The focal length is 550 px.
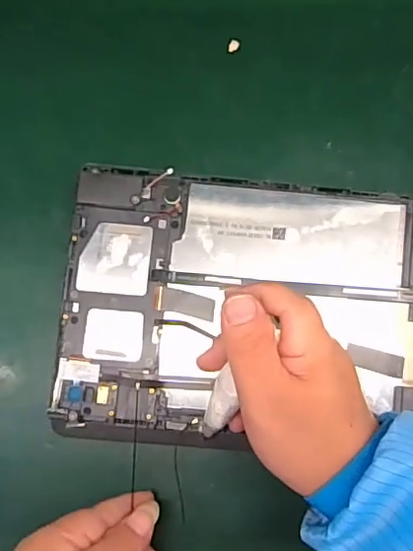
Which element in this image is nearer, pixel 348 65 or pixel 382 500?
pixel 382 500

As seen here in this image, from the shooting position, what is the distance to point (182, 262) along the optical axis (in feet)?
1.09

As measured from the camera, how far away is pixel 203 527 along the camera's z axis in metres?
0.32

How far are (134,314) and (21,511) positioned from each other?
13.1 centimetres

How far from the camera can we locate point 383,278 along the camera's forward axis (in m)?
0.32

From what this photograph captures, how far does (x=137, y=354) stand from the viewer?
0.32 metres

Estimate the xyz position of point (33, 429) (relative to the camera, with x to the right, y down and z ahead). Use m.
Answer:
(-0.102, 0.093, 0.334)

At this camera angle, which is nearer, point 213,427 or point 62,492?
point 213,427

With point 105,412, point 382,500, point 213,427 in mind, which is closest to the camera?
point 382,500

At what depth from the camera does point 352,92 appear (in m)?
0.36

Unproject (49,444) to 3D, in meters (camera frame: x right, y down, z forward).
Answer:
(-0.092, 0.101, 0.331)

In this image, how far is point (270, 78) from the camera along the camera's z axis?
367mm

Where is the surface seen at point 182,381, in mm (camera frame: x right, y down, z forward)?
(-13, 63, 318)

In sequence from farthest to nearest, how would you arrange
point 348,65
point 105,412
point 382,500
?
point 348,65, point 105,412, point 382,500

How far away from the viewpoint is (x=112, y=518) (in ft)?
0.95

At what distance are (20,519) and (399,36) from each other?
38.3 cm

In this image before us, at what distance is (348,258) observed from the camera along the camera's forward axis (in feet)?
1.06

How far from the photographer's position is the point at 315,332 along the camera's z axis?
250 millimetres

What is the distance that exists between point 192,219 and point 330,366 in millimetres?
133

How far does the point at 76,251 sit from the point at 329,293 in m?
0.15

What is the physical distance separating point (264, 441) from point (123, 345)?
0.12m

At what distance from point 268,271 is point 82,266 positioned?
0.363 ft
